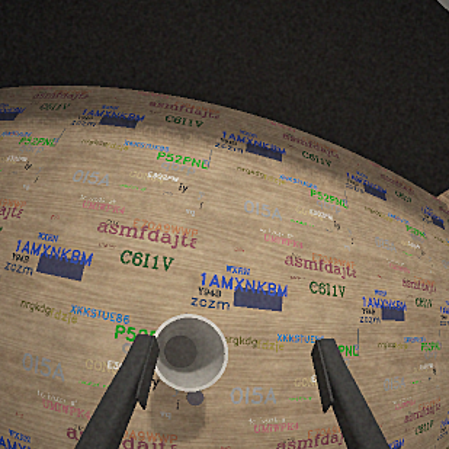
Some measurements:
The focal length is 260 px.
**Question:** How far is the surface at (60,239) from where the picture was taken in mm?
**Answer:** 289

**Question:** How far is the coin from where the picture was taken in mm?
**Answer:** 282

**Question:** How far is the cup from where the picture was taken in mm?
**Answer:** 297

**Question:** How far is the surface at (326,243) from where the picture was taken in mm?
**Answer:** 422

